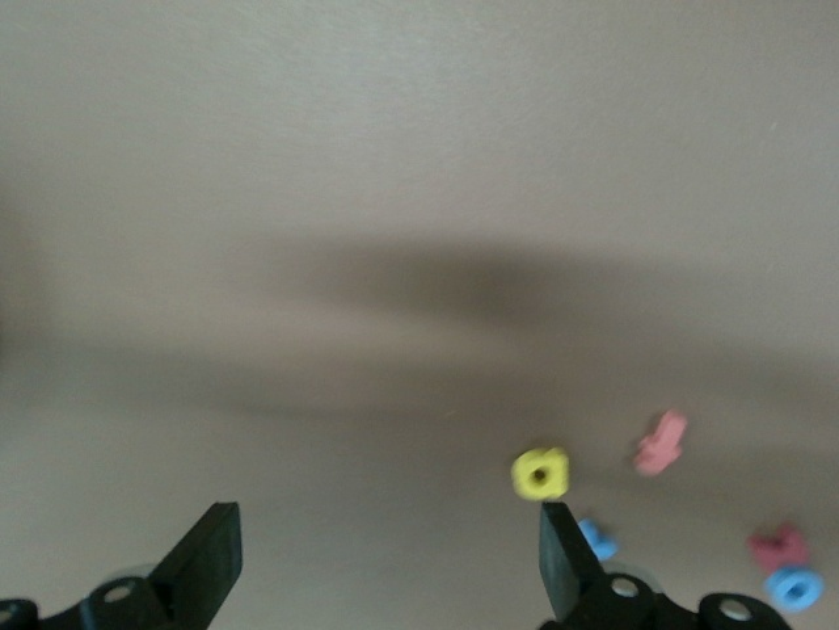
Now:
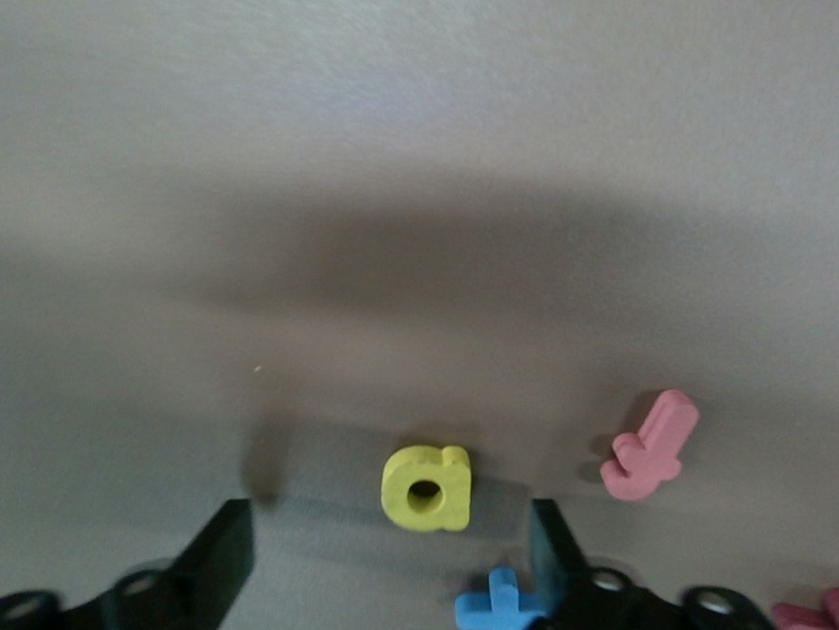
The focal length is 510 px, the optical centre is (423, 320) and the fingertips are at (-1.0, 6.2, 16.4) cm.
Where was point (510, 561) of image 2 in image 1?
[593, 513]
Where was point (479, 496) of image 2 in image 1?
[573, 474]
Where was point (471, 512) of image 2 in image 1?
[569, 483]
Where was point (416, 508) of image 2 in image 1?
[535, 485]
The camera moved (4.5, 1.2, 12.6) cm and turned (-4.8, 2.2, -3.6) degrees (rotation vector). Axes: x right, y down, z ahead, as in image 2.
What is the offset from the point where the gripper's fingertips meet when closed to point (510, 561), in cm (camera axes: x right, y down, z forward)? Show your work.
Match in image 1: (593, 513)
Lens distortion: small
Corrected for the turn = (593, 513) rotated by (4.8, -2.2, 3.6) degrees = (557, 473)
Disparity in y = 473 - 561 = -88 px
Pixels from centre = 473 - 320 = 153 px
Depth = (focal length * move down - pixels from centre * move ahead) / disparity = (510 * 1.2 - 153 * 12.6) / (-88) = (612 - 1927.8) / (-88) = -1315.8 / (-88) = 15.0 cm
Right of the camera = (x - centre x) * depth / focal length = (510 - 423) * 15.0 / 510 = 2.6 cm
Down from the camera = (y - centre y) * depth / focal length = (561 - 320) * 15.0 / 510 = 7.1 cm
Offset = (right, down, depth) - fingertips = (2.6, 7.1, 15.0) - (-1.0, 6.2, 16.4) = (3.6, 0.9, -1.4) cm
Is that point where the fingertips would close? maybe
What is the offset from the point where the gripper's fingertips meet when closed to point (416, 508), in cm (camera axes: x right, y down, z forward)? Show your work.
Match in image 1: (535, 485)
Lens distortion: small
Corrected for the turn = (535, 485) rotated by (4.8, -2.2, 3.6) degrees = (503, 444)
Disparity in x = 503 - 416 = 87 px
Pixels from centre = 503 - 423 = 80 px
Depth = (focal length * move right - pixels from centre * move ahead) / disparity = (510 * 4.5 - 80 * 12.6) / 87 = (2295 - 1008) / 87 = 1287 / 87 = 14.8 cm
Right of the camera = (x - centre x) * depth / focal length = (416 - 423) * 14.8 / 510 = -0.2 cm
Down from the camera = (y - centre y) * depth / focal length = (508 - 320) * 14.8 / 510 = 5.5 cm
Offset = (right, down, depth) - fingertips = (-0.2, 5.5, 14.8) - (-1.0, 6.2, 16.4) = (0.8, -0.7, -1.6) cm
Is that point where the fingertips would close? yes
